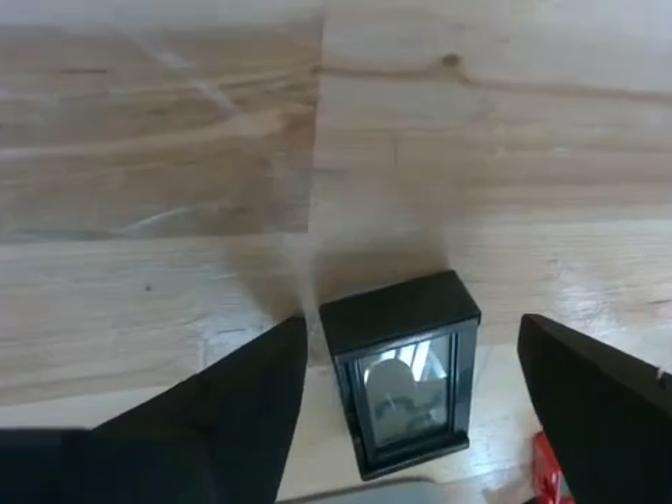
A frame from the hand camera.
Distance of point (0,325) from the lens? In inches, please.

3.9 in

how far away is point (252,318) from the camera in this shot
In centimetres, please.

11.1 cm

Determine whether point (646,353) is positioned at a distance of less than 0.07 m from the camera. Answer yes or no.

no

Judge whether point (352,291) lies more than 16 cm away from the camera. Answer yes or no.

no

